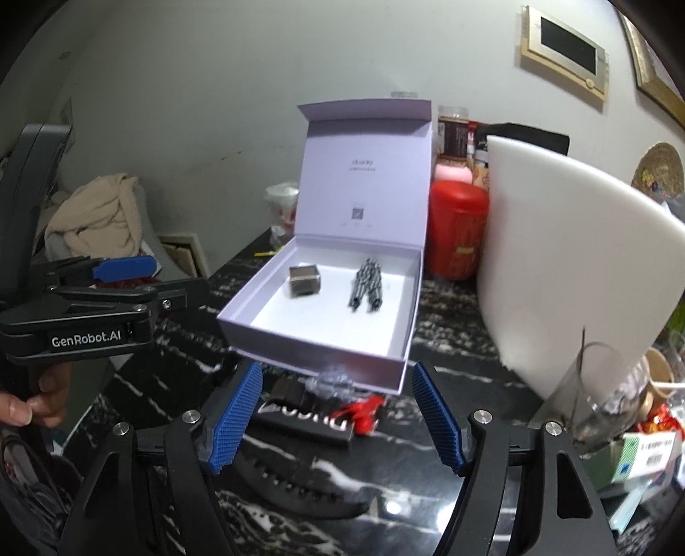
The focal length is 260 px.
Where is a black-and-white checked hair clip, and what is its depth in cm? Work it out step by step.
Location: (366, 285)
Edge pixels: (352, 285), (381, 285)
Apparent size = 381 - 352 = 29 px
True size ≈ 4.2 cm
Depth = focal length × true size / apparent size = 260 × 4.2 / 29 = 37.7 cm
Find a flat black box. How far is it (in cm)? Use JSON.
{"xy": [308, 421], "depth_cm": 21.9}
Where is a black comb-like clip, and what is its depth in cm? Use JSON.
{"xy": [300, 488], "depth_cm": 18.7}
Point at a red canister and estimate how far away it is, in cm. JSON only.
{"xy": [458, 231], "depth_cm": 35.7}
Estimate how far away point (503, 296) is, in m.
0.287
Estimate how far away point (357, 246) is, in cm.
42.8
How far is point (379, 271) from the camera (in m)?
0.404
